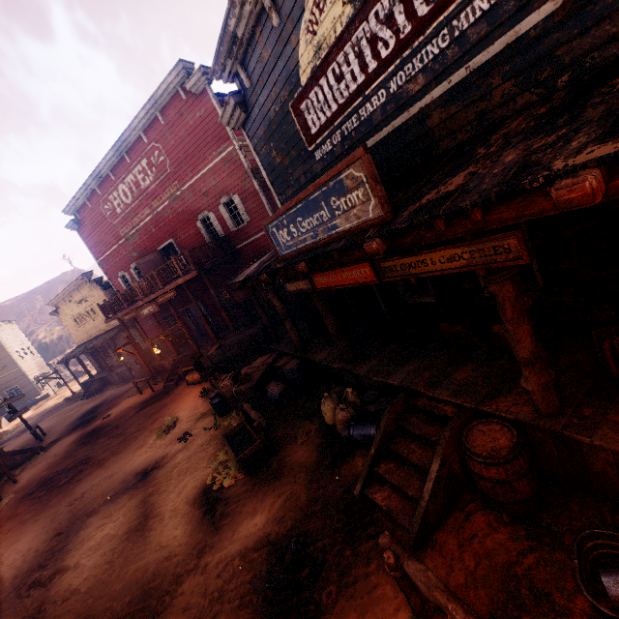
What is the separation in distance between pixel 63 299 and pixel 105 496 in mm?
25533

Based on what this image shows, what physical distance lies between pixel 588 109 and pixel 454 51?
2.43m

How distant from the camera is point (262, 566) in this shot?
475cm

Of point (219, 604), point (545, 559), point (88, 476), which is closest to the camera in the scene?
point (545, 559)

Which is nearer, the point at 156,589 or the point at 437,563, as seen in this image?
the point at 437,563

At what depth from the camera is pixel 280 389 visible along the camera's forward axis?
873 centimetres

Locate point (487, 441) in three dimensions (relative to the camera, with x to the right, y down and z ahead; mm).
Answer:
(2149, 1590, 3727)

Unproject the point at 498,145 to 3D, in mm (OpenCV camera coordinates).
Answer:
(1995, -1730, 3266)

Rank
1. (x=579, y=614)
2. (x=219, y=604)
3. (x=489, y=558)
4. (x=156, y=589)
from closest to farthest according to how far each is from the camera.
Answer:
(x=579, y=614), (x=489, y=558), (x=219, y=604), (x=156, y=589)

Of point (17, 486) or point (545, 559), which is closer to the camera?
point (545, 559)

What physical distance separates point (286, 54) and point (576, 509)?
8.77 metres

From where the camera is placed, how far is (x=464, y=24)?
385cm

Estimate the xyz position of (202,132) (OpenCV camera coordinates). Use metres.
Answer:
(-5.06, -8.36, 14.66)

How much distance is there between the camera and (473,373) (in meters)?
4.90

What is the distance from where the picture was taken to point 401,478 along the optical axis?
459cm

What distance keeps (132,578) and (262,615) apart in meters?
3.21

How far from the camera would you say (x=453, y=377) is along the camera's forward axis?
5035mm

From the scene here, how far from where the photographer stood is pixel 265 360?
35.3 feet

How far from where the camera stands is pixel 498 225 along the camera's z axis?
2699mm

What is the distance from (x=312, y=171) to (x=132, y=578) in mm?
9169

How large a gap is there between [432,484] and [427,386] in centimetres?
153

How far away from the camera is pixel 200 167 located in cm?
1555
